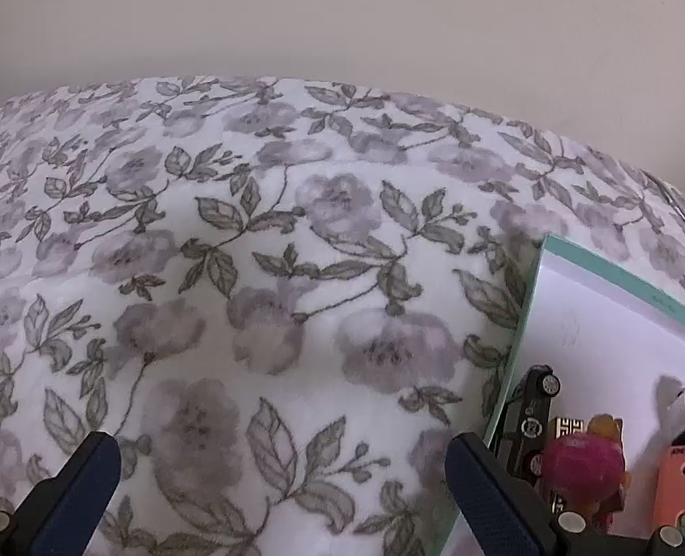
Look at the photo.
(1) I need to know if the spot at column 122, row 196 is closer than 58cm to the camera.
Solution: Yep
(2) I need to know if the spot at column 390, row 133 is closer than 20cm to the camera.
Solution: Nope
(3) I need to know if the spot at column 127, row 199 is closer than 16cm to the camera.
Solution: Nope
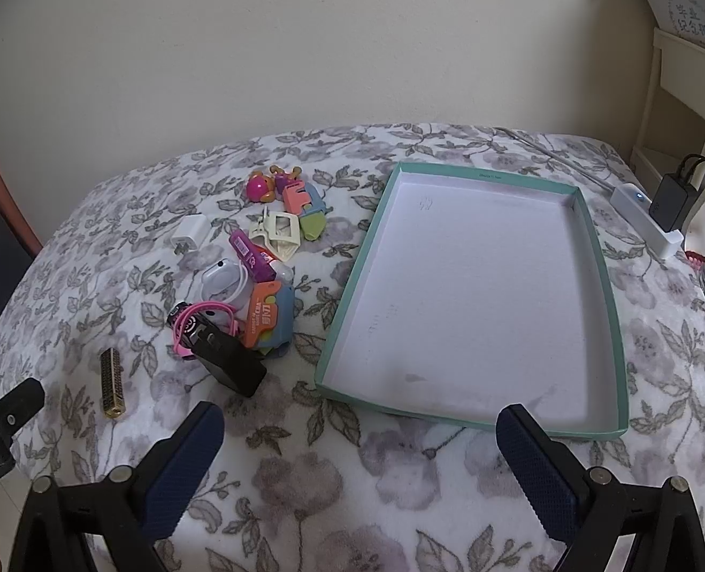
(4) I need to know if the spot at column 331, row 43 is closer than 90cm to the camera.
Solution: Yep
(5) I need to know if the spot at column 251, row 503 is closer than 50cm to the camera.
Solution: Yep
(6) I need to know if the spot at column 336, row 315 is closer than 10cm to the camera.
Solution: Nope
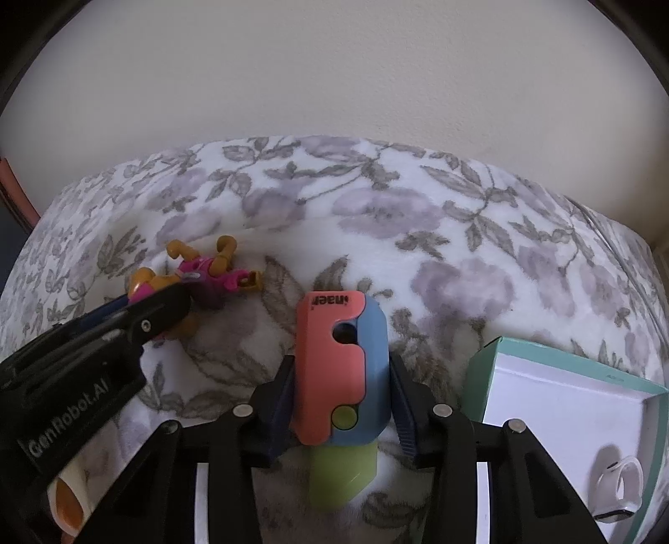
(7) I need to know if the spot at column 186, row 197 is closer than 50cm to the camera.
Solution: Yep
(8) I need to know if the spot at column 343, row 365 is closer than 30cm to the camera.
Solution: Yep
(9) I need to know if the spot at column 306, row 227 is closer than 40cm to the camera.
Solution: Yep
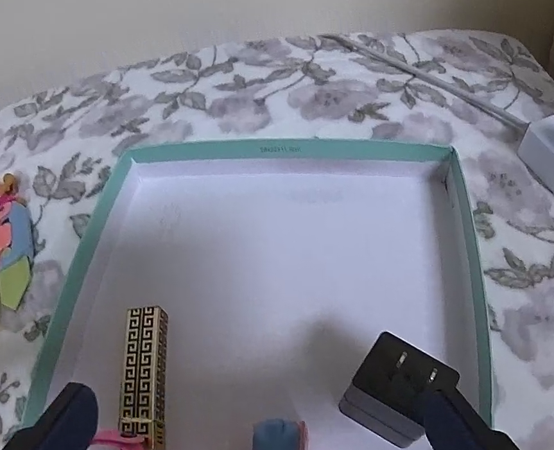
(10) I need to know if the spot at column 291, row 314 is closer than 36cm to the camera.
Solution: Yep
(11) I need to know if the spot at column 156, row 229 is closer than 60cm to the camera.
Solution: Yep
(12) I need to know if the spot at column 368, row 391 is closer than 20cm to the camera.
Solution: Yep
